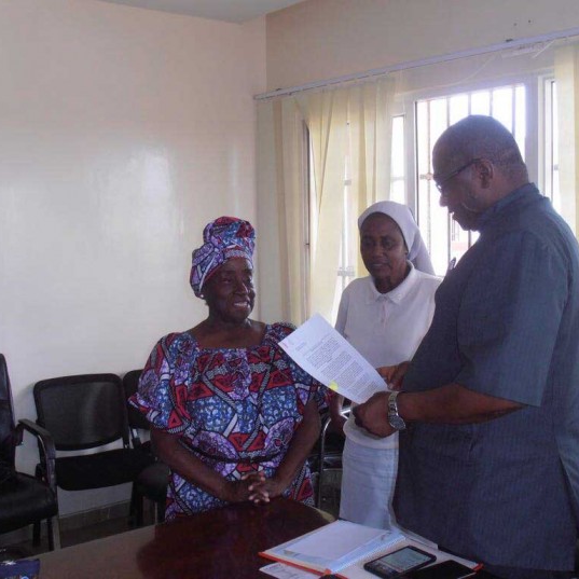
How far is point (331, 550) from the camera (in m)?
1.642
